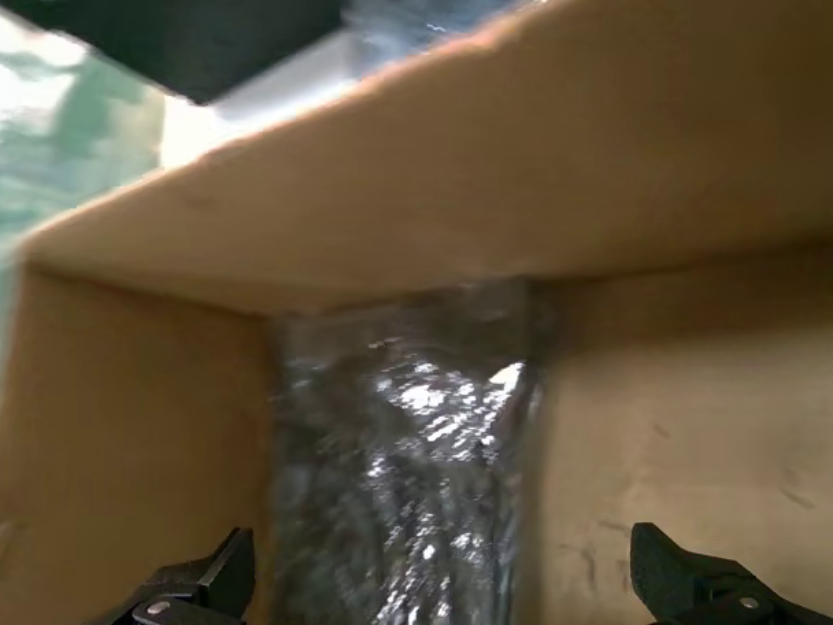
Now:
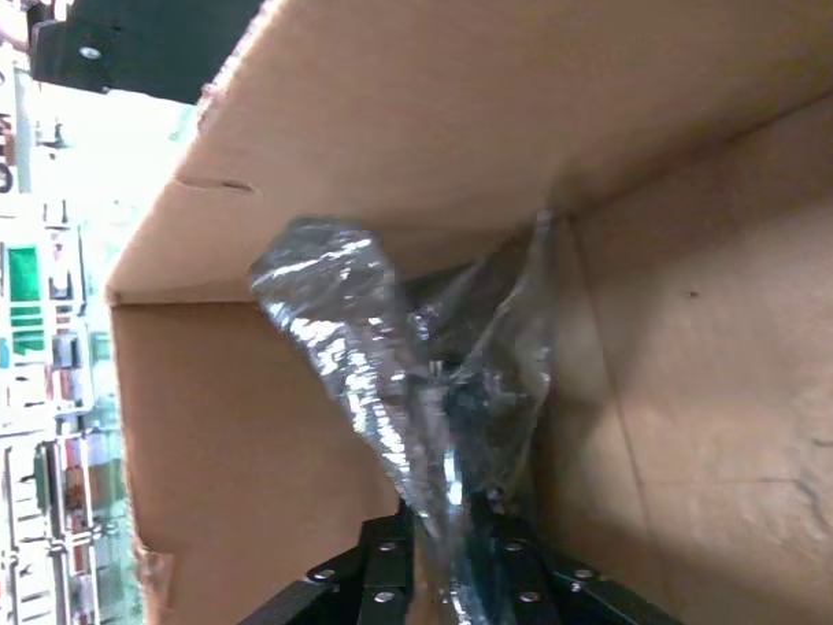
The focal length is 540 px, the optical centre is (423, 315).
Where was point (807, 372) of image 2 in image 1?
[611, 467]
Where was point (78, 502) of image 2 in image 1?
out of view
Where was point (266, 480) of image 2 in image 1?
[130, 466]
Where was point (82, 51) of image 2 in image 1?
out of view
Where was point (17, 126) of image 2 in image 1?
out of view
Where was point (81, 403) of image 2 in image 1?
out of view
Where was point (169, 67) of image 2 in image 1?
[127, 36]
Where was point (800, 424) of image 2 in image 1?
[598, 506]
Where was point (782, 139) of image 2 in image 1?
[633, 290]
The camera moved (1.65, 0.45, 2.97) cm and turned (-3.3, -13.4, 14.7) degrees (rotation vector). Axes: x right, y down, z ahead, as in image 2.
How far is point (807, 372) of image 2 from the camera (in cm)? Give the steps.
Match in image 1: (611, 467)
Lens distortion: small
Without the rotation = (611, 467) rotated by (3.3, 13.4, -14.7) degrees = (798, 376)
Disparity in x = 798 − 807 = -9 px, too small to triangulate
Depth by eye ≈ 16.8 cm
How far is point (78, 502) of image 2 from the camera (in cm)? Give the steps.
Match in image 1: out of view, so can't triangulate
Depth by eye ≈ 548.2 cm
